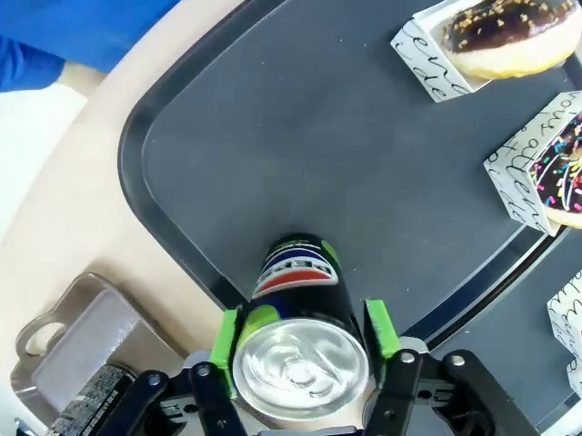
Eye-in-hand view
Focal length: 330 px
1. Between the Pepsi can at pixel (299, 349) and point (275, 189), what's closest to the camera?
Looks like the Pepsi can at pixel (299, 349).
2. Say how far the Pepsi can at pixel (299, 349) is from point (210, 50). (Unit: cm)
About 19 centimetres apart.
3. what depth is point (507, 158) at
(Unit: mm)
The depth is 179 millimetres.
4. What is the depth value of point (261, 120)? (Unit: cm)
About 20 centimetres from the camera.
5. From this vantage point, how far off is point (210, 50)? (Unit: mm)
Around 191 millimetres.
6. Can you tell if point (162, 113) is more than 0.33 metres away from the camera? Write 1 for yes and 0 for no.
0
